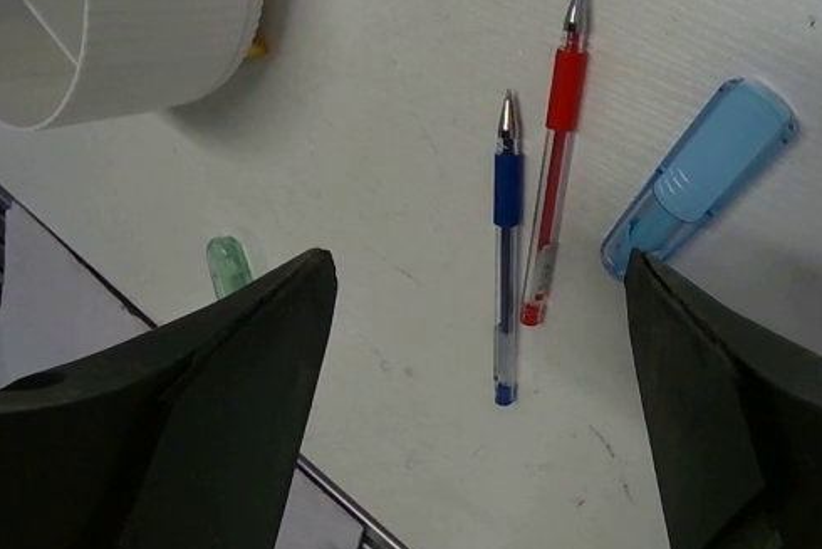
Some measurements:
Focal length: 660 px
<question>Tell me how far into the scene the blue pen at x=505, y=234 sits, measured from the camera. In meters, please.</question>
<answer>0.269 meters</answer>
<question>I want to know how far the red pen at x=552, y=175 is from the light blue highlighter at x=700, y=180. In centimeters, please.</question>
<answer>5.9 centimeters</answer>
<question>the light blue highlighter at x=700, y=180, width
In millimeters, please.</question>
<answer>25 millimeters</answer>
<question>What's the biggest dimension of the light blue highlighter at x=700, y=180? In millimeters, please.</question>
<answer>86 millimeters</answer>
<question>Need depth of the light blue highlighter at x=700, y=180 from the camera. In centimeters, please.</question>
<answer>21.6 centimeters</answer>
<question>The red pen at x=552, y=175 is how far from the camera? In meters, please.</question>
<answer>0.253 meters</answer>
